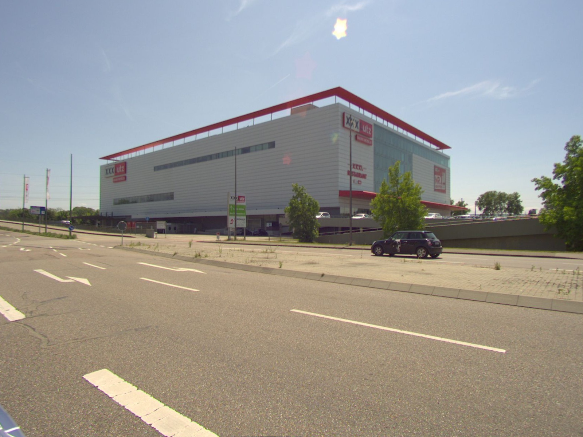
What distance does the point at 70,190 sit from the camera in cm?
4868

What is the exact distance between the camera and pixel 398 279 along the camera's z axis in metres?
8.74

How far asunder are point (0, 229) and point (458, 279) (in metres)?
95.2

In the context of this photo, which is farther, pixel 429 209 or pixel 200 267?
pixel 429 209

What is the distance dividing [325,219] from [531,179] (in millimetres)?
31182

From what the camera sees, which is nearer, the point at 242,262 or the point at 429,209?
the point at 242,262

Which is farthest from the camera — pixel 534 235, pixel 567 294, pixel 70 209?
pixel 70 209

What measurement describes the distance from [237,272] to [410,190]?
26.5 meters

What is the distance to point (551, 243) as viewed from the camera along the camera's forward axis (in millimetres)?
30095

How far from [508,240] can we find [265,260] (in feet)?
86.8

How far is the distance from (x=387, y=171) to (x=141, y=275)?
89.8 ft

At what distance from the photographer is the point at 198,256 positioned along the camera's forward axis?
628 inches

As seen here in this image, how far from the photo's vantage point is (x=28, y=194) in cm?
7018

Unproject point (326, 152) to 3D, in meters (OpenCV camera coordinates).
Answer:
(7.43, -13.72, 77.98)

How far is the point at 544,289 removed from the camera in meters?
7.34

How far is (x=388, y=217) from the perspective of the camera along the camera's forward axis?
33.5 metres

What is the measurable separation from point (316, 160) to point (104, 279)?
7222 cm

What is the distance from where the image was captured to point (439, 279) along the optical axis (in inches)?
347

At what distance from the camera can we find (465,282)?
833 centimetres

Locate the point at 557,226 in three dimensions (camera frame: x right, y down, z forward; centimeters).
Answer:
(1923, 54, 2751)

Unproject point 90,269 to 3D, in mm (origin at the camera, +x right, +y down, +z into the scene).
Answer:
(-6946, 1723, 12225)

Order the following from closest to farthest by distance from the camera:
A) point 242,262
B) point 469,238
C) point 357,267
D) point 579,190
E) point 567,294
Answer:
point 567,294 → point 357,267 → point 242,262 → point 579,190 → point 469,238

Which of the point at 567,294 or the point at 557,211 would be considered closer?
the point at 567,294
